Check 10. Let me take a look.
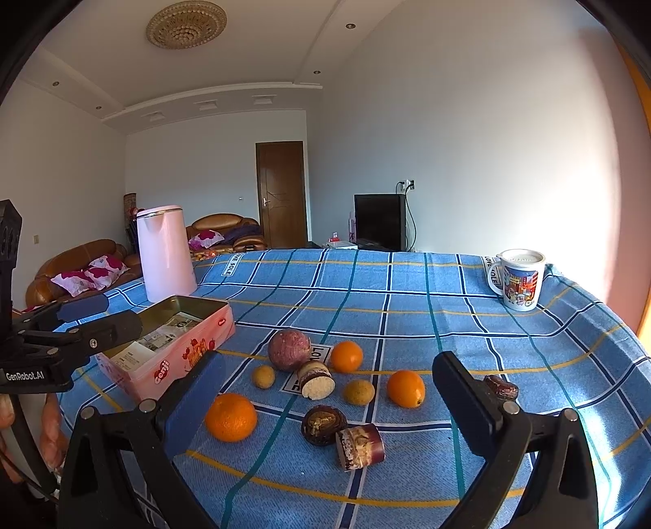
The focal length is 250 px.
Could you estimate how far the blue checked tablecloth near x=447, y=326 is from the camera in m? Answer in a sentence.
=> The distance between the lens and the blue checked tablecloth near x=447, y=326 is 0.34m.
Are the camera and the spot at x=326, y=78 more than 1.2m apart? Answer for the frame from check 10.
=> Yes.
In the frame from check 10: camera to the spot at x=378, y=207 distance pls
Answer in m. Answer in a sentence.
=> From where the picture was taken, the spot at x=378, y=207 is about 1.91m away.
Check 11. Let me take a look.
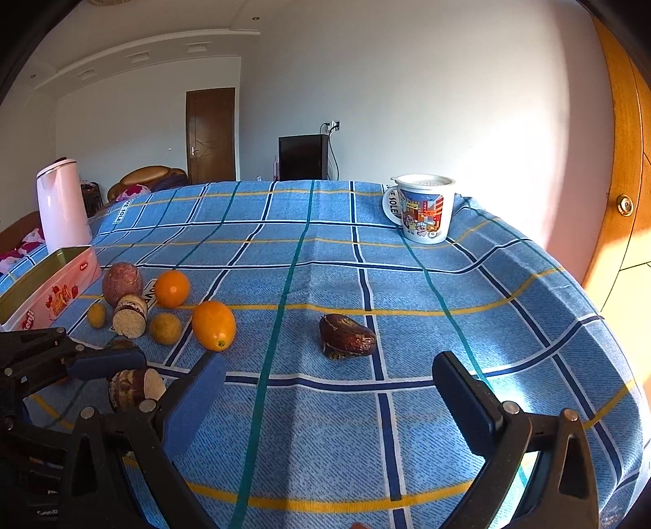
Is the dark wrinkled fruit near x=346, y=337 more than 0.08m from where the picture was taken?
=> Yes.
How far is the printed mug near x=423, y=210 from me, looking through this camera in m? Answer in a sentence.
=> The printed mug near x=423, y=210 appears at a camera distance of 0.33m.
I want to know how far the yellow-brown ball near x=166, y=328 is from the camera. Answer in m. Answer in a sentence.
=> The estimated depth of the yellow-brown ball near x=166, y=328 from the camera is 0.16m.
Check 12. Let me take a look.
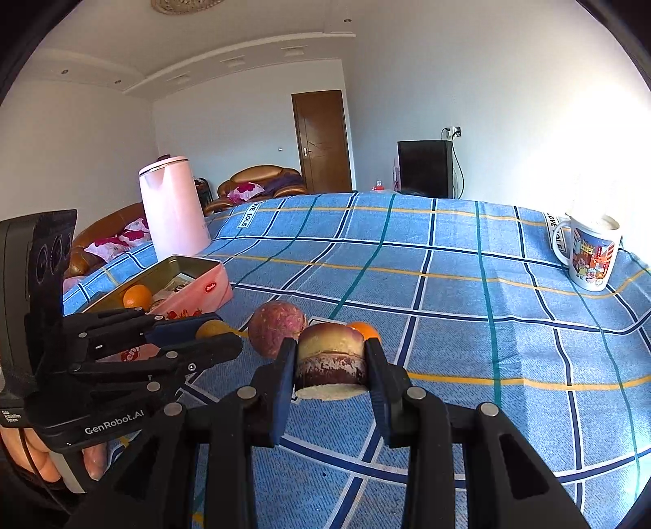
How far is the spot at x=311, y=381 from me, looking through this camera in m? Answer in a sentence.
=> Looking through the camera, the spot at x=311, y=381 is about 0.09m away.
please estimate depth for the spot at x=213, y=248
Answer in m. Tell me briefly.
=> The spot at x=213, y=248 is at a depth of 0.48m.
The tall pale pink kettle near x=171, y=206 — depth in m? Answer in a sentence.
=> The tall pale pink kettle near x=171, y=206 is at a depth of 0.42m.
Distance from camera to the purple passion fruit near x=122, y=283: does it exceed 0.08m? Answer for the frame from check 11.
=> Yes.
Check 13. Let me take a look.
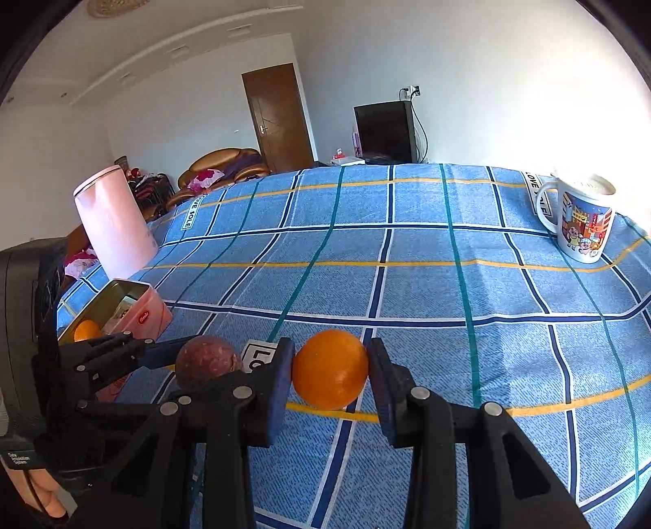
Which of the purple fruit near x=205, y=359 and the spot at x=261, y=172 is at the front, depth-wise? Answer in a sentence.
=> Comparing the purple fruit near x=205, y=359 with the spot at x=261, y=172, the nearer to the camera is the purple fruit near x=205, y=359.
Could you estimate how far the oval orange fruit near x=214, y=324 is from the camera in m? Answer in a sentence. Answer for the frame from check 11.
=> The oval orange fruit near x=214, y=324 is at a depth of 0.16m.
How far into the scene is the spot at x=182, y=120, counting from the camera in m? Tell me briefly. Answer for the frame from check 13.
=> The spot at x=182, y=120 sits 2.94m from the camera.
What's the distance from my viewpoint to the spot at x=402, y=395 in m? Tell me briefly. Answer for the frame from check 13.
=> The depth of the spot at x=402, y=395 is 0.08m.
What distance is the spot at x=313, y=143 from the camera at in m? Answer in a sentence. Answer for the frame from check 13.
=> Along the camera's viewing axis, the spot at x=313, y=143 is 4.06m out.
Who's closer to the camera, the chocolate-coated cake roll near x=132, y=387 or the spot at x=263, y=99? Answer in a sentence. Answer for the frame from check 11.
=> From the camera's viewpoint, the closer of the chocolate-coated cake roll near x=132, y=387 and the spot at x=263, y=99 is the chocolate-coated cake roll near x=132, y=387.
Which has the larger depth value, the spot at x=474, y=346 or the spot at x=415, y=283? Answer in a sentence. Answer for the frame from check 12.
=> Given the spot at x=474, y=346 and the spot at x=415, y=283, the farther one from the lens is the spot at x=415, y=283.
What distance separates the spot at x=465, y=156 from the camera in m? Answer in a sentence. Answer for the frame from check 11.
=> The distance between the lens and the spot at x=465, y=156 is 0.89m.
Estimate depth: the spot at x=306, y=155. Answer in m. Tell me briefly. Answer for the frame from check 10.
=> The spot at x=306, y=155 is at a depth of 4.32m.
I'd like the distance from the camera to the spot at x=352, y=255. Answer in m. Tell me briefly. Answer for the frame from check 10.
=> The spot at x=352, y=255 lies at roughly 0.56m from the camera.
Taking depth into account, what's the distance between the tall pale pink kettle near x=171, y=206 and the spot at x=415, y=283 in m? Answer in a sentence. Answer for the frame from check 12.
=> Going straight from the tall pale pink kettle near x=171, y=206 to the spot at x=415, y=283 covers 0.47m.
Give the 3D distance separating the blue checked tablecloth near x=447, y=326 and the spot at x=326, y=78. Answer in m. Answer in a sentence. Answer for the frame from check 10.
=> The Euclidean distance from the blue checked tablecloth near x=447, y=326 to the spot at x=326, y=78 measures 3.85m.
